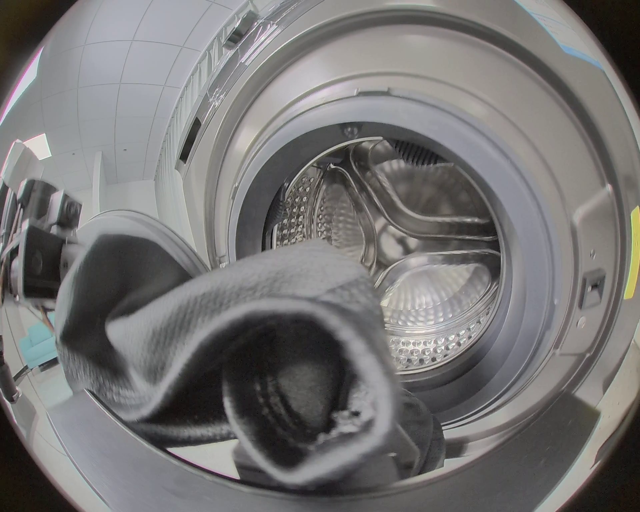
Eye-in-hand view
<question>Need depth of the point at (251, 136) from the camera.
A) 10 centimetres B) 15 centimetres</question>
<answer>B)</answer>
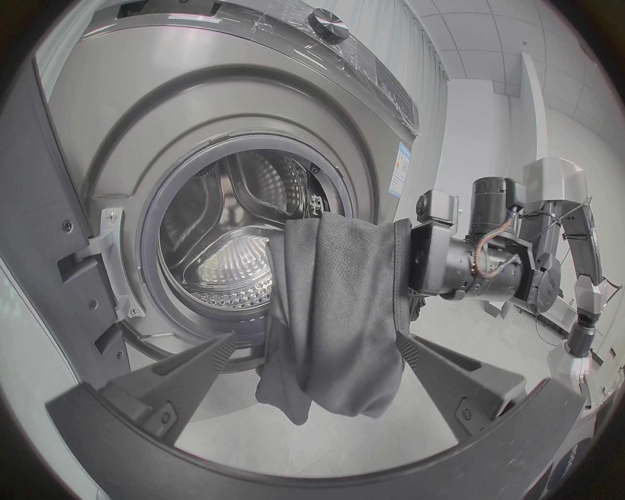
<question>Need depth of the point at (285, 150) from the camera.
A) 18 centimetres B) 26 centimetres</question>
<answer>A)</answer>
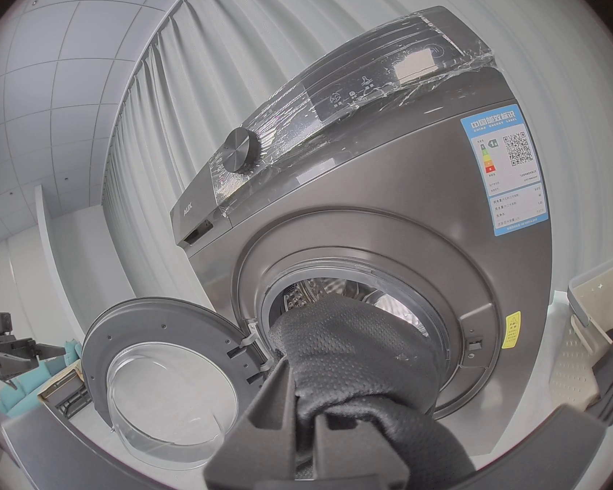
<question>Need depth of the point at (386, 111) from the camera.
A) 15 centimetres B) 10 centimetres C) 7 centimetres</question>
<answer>A)</answer>
